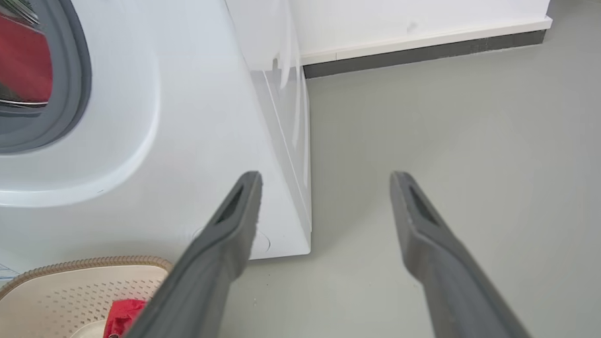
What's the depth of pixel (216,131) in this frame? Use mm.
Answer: 344mm
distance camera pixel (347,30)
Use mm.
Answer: 853mm
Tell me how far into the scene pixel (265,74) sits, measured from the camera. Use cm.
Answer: 36.1cm
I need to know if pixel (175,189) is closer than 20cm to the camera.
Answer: no
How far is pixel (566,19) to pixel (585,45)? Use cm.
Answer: 16.3cm
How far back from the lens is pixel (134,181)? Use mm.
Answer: 400mm
